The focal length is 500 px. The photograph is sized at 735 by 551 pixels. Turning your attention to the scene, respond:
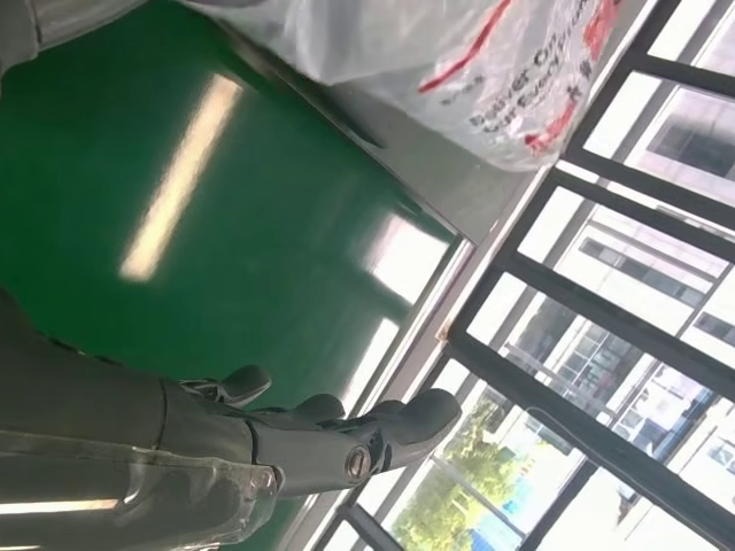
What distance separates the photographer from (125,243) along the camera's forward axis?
274mm

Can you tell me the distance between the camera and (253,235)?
13.69 inches

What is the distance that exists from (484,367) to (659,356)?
75.5 centimetres

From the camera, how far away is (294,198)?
1.189 ft

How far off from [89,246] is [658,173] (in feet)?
8.911

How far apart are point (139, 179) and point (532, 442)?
8.049ft

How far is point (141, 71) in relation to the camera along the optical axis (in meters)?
0.236

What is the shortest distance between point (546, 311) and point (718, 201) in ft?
2.832

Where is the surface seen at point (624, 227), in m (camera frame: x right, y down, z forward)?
(1.211, -0.226, 2.461)

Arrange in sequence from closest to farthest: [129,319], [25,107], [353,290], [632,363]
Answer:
[25,107] → [129,319] → [353,290] → [632,363]

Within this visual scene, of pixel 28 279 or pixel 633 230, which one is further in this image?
pixel 633 230

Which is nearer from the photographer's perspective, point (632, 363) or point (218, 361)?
point (218, 361)

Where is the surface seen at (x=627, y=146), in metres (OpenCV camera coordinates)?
(1.267, -0.634, 2.545)

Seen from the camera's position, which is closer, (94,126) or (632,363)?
(94,126)

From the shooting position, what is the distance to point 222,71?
0.882ft

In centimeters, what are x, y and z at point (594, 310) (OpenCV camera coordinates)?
(105.8, 16.6, 242.0)

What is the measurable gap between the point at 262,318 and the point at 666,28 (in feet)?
9.031

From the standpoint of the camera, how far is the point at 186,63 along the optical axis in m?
0.252

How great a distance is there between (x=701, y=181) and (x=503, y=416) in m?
1.403

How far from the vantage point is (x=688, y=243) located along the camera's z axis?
7.652 ft

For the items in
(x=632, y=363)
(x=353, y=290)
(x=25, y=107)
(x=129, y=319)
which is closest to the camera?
(x=25, y=107)

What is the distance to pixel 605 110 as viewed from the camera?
2489 mm

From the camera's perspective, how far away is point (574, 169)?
2.599m
